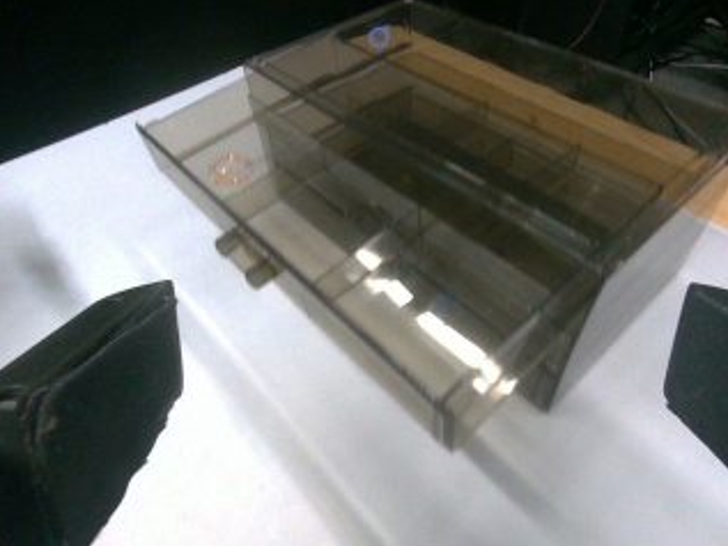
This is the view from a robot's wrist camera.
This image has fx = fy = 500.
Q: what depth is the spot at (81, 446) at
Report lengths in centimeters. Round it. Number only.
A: 6
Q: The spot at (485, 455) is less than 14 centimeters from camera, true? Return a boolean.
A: false
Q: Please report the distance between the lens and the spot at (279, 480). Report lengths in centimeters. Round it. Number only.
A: 23
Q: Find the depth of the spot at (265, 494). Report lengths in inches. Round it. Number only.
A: 9
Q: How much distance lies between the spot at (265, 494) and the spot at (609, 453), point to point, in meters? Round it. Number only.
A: 0.16
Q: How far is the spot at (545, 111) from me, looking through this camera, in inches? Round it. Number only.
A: 12
